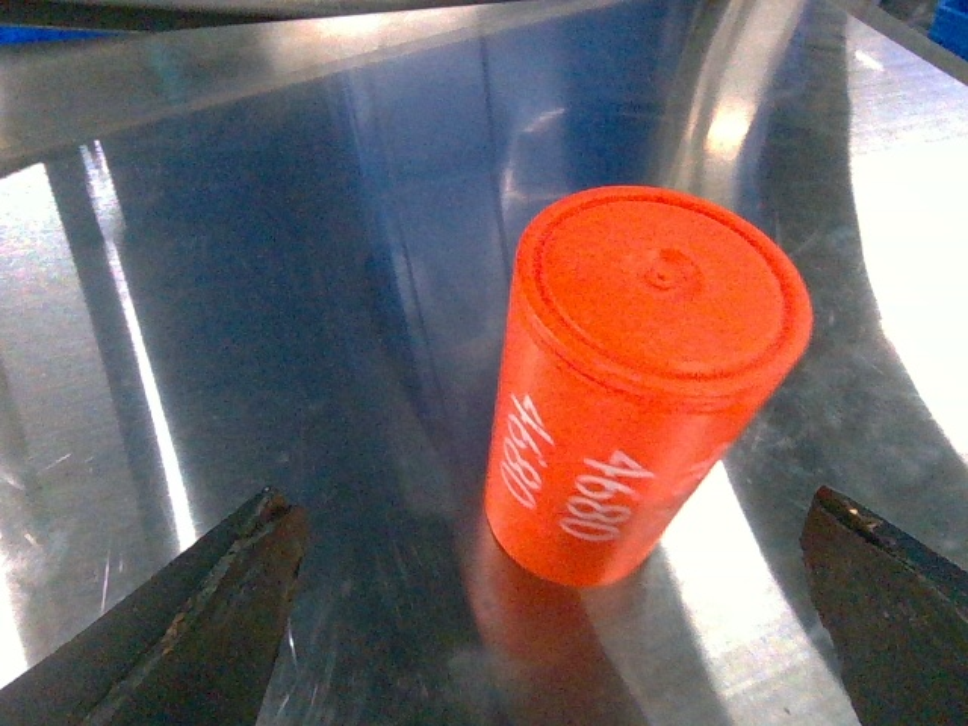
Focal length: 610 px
Query: 9 centimetres of clearance, enough for the capacitor at pixel (643, 386)?
Result: yes
Query: Could you tell me how long the capacitor at pixel (643, 386) is in the real world (centimeters)? Leave out the unit.
Result: 8.4
Query: depth of the capacitor at pixel (643, 386)
Answer in centimeters. Leave out the unit.
Result: 8.7
